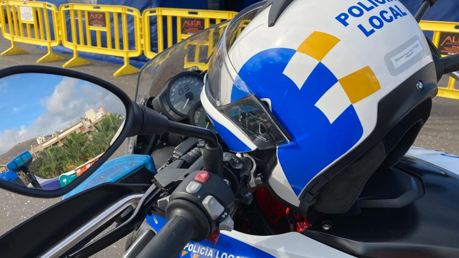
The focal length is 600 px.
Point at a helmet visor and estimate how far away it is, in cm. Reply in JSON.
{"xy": [240, 91], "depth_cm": 110.5}
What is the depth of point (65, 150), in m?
0.993
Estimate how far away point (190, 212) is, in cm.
97.2
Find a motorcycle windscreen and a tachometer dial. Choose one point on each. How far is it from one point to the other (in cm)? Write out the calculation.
Motorcycle windscreen: pixel (177, 62), depth ≈ 142.9 cm
Tachometer dial: pixel (184, 91), depth ≈ 142.2 cm
Gap across the image ≈ 7.3 cm
Depth gap = 142.9 - 142.2 = 0.7 cm
Distance = √(gap across the image² + depth gap²) = √(7.3² + 0.7²) = 7.3 cm
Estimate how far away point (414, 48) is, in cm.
108.9
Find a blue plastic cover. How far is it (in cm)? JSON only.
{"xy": [115, 171], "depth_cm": 124.1}
